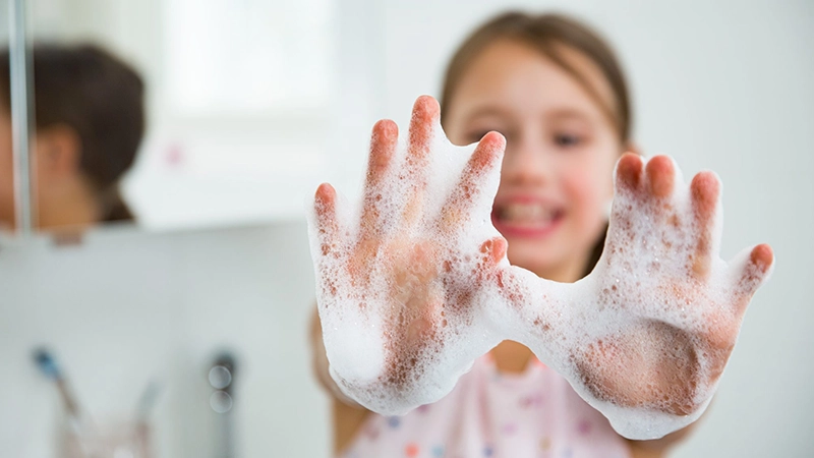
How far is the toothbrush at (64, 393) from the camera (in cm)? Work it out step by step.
Edges: (34, 348), (81, 432)
Physical size across the line of sight ≈ 11.2 cm
Size in pixels = sqrt((81 - 34)^2 + (432 - 348)^2) = 96 px
Focal length ≈ 700 px
Depth = focal length * physical size / size in pixels = 700 * 11.2 / 96 = 81.7 cm
